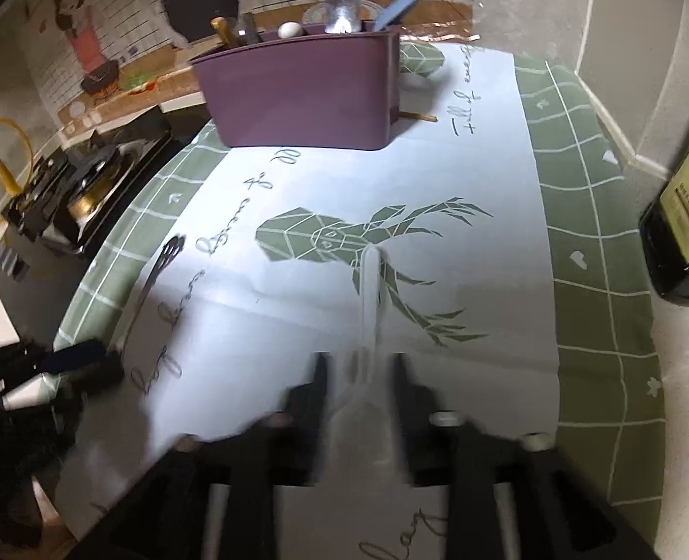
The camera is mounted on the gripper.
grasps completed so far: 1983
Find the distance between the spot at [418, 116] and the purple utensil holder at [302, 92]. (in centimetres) The distance of the spot at [418, 116] from the purple utensil holder at [302, 92] is about 12.3 cm.
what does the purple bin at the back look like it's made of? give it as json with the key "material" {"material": "plastic"}
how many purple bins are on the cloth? there is one purple bin on the cloth.
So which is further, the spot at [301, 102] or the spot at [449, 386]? Seen from the camera, of the spot at [301, 102] and the spot at [449, 386] the further one is the spot at [301, 102].
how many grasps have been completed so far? 1983 grasps
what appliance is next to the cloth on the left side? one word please stove
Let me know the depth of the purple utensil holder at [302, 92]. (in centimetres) The purple utensil holder at [302, 92] has a depth from the camera of 21.0 cm.
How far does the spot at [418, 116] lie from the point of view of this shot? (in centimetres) The spot at [418, 116] lies at roughly 26.7 cm from the camera.
